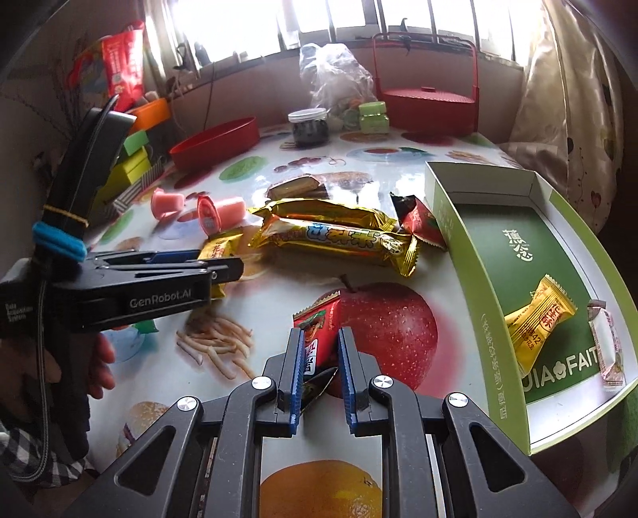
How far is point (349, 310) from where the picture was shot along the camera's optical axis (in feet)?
0.51

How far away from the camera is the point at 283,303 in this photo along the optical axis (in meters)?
0.17

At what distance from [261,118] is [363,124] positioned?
0.38 metres

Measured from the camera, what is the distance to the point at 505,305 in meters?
0.13

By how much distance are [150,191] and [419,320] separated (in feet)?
1.83

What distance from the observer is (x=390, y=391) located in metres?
0.07

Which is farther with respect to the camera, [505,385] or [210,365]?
[210,365]

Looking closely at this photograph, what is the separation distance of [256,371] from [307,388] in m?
0.05

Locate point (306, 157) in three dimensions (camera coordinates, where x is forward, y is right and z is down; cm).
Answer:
(35.1, -1.7, -17.5)

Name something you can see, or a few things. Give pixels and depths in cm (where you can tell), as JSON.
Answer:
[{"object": "yellow candy", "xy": [538, 319]}, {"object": "small red packet", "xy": [421, 220], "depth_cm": 17.0}, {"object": "red snack packet", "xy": [319, 333], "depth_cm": 12.1}, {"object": "pale wrapped candy", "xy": [608, 346]}, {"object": "green box", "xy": [470, 258], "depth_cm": 13.0}]

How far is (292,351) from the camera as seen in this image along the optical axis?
3.89 inches

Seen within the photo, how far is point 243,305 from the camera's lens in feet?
0.56

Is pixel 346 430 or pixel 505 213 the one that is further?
pixel 505 213

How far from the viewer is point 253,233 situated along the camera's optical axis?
0.23 m

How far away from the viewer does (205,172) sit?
40.5cm

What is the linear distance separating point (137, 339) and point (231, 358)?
10.2cm

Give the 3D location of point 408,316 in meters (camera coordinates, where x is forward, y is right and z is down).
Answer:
(0.143, 0.056, 0.028)

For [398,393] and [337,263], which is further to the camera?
[337,263]
